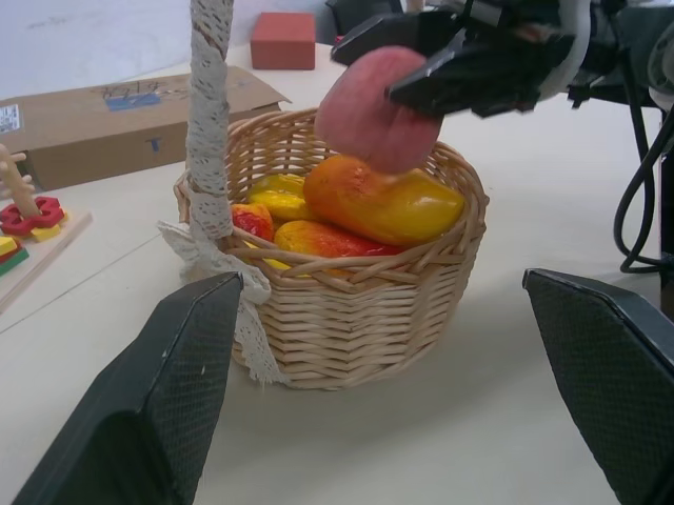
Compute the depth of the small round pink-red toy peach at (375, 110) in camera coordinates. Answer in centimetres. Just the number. 18.8
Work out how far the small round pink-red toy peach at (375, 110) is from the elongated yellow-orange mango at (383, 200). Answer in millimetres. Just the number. 80
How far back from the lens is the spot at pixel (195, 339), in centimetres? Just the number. 7.1
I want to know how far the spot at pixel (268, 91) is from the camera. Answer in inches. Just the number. 22.7
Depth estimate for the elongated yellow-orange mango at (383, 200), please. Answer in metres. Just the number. 0.260
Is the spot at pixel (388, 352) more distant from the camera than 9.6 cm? yes
